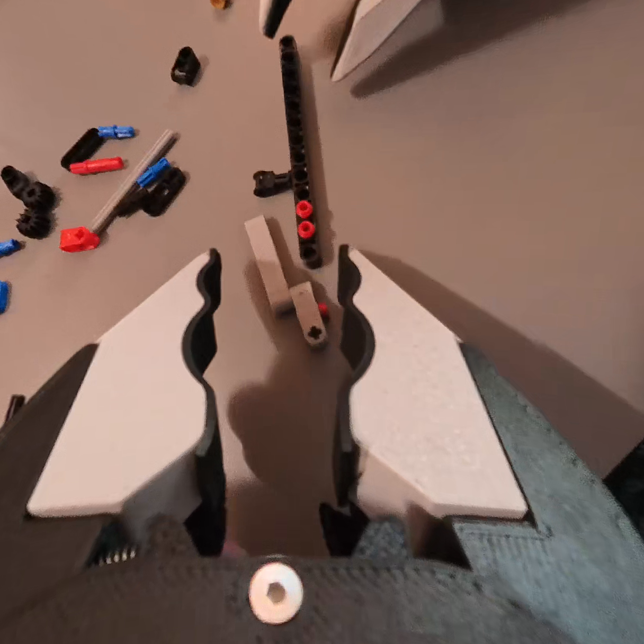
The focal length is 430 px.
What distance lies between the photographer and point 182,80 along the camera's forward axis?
181 mm

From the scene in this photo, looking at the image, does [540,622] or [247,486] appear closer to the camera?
[540,622]

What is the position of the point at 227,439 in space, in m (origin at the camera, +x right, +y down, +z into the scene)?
(-0.035, 0.041, 0.151)

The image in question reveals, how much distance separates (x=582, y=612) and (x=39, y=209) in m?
0.213

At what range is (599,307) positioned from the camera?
148 mm

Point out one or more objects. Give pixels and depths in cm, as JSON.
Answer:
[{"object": "black connector", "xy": [184, 66], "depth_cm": 18.0}, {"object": "long black beam", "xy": [296, 141], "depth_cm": 16.5}]

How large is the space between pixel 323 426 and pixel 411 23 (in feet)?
0.550

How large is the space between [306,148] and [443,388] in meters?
0.124

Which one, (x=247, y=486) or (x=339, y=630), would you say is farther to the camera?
(x=247, y=486)

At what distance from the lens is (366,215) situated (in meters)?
0.162

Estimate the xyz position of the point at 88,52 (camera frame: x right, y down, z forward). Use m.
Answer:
(-0.118, -0.136, 0.195)

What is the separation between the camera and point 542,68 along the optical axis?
0.166 m

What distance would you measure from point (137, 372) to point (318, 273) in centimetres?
9.0

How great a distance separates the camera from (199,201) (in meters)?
0.171

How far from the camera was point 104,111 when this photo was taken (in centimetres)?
18.6

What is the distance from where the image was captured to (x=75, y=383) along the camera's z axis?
0.079 metres

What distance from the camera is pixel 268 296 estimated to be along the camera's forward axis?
153 millimetres
